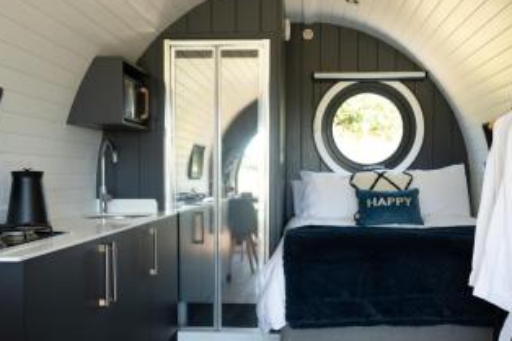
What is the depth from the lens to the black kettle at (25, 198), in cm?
235.2
